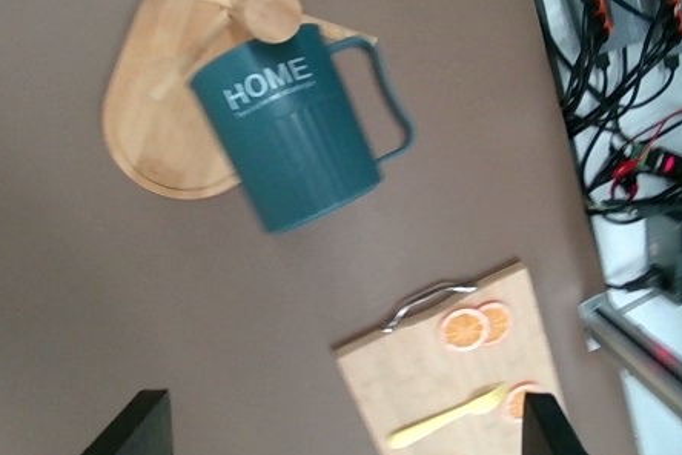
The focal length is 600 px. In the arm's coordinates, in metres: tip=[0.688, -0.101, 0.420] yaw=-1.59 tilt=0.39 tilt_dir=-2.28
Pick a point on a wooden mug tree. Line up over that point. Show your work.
Wooden mug tree: at (214, 2)
Going straight down, the gripper lands at: (263, 213)
Gap right in the image ≈ -0.015 m
Gap up in the image ≈ 0.111 m
Image right, in the arm's axes = (cos(yaw), sin(yaw)) = (cos(-1.59), sin(-1.59)) = (-0.019, -1.000)
Image up, in the arm's axes = (-sin(yaw), cos(yaw)) = (1.000, -0.019)
Move = gap right · image right + gap up · image up = -0.015 · (-0.019, -1.000) + 0.111 · (1.000, -0.019) = (0.111, 0.013) m
New position = tip + move = (0.688, -0.101) + (0.111, 0.013) = (0.799, -0.088) m
Distance to move = √(0.111² + 0.013²) = 0.112 m
Lined up before moving (within 0.02 m)? 0.112 ≥ 0.02, so no
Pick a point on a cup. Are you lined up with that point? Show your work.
Cup: at (275, 102)
Going straight down, the gripper lands at: (263, 213)
Gap right in the image ≈ 0.010 m
Gap up in the image ≈ 0.062 m
Image right, in the arm's axes = (cos(yaw), sin(yaw)) = (cos(-1.59), sin(-1.59)) = (-0.019, -1.000)
Image up, in the arm's axes = (-sin(yaw), cos(yaw)) = (1.000, -0.019)
Move = gap right · image right + gap up · image up = 0.010 · (-0.019, -1.000) + 0.062 · (1.000, -0.019) = (0.062, -0.011) m
New position = tip + move = (0.688, -0.101) + (0.062, -0.011) = (0.750, -0.112) m
Distance to move = √(0.062² + (-0.011)²) = 0.063 m
Lined up (within 0.02 m)? 0.063 ≥ 0.02, so no
